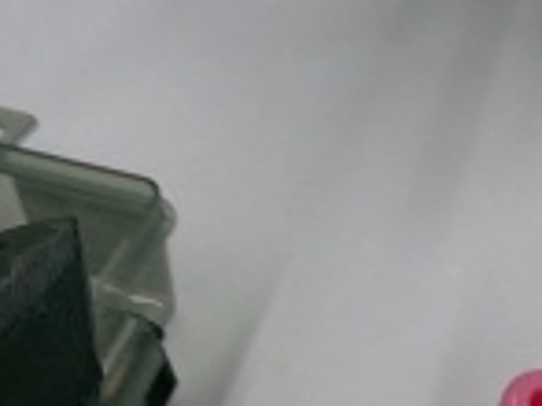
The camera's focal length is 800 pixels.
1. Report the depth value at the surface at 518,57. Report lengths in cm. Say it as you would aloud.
twenty-eight centimetres
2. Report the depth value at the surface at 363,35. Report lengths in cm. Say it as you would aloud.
twenty-nine centimetres
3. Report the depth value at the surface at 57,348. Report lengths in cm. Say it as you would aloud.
eight centimetres
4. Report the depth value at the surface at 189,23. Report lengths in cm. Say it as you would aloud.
thirty centimetres
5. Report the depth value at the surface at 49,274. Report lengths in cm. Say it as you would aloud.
eight centimetres
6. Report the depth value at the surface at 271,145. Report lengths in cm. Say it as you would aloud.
twenty-five centimetres
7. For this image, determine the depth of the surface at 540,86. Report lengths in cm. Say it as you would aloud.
twenty-seven centimetres
